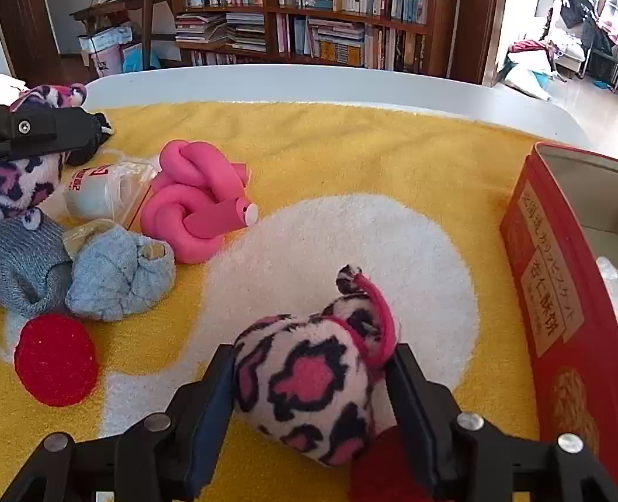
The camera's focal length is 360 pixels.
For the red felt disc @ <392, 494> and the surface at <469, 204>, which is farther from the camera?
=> The surface at <469, 204>.
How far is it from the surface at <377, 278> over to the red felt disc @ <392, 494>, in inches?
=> About 4.4 inches.
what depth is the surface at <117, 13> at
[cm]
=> About 225.4 centimetres.
